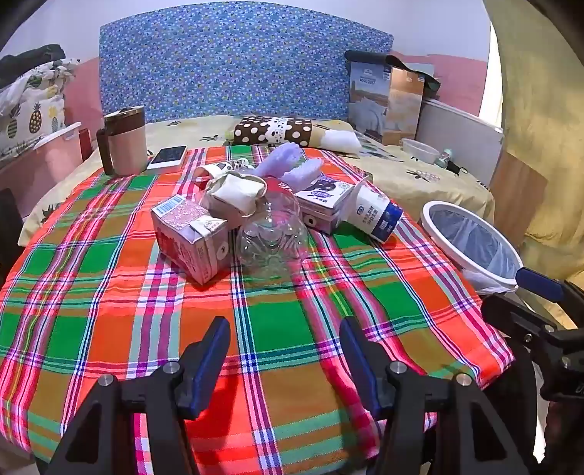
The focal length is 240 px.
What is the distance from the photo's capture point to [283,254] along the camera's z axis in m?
0.191

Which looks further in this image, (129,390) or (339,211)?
(339,211)

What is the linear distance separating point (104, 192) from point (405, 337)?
18.43 inches

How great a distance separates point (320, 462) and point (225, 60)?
1607mm

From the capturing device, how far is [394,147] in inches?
48.72

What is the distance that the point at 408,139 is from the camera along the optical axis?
4.043ft

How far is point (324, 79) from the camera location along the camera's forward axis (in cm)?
131.5

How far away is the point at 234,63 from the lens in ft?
3.658

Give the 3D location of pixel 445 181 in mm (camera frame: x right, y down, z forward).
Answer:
(657, -255, 850)

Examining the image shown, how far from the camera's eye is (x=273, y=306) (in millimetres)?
180

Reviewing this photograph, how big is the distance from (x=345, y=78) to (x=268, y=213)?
5.291 ft

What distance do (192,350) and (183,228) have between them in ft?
0.376

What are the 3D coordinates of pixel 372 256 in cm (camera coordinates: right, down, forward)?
(8.7, 1.9, 24.8)

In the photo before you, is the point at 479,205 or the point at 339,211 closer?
the point at 339,211

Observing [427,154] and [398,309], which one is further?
[427,154]

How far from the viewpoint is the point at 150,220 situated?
0.257 meters

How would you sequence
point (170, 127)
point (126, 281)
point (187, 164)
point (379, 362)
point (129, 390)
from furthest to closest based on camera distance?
point (170, 127), point (187, 164), point (126, 281), point (379, 362), point (129, 390)

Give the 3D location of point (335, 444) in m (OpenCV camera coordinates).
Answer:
(0.025, 0.111, 0.091)

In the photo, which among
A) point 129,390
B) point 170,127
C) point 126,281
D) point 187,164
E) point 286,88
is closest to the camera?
point 129,390

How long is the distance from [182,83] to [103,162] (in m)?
1.150

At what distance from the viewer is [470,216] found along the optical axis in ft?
1.379

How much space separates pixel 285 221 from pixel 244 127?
737 mm

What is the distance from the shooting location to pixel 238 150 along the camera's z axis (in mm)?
468
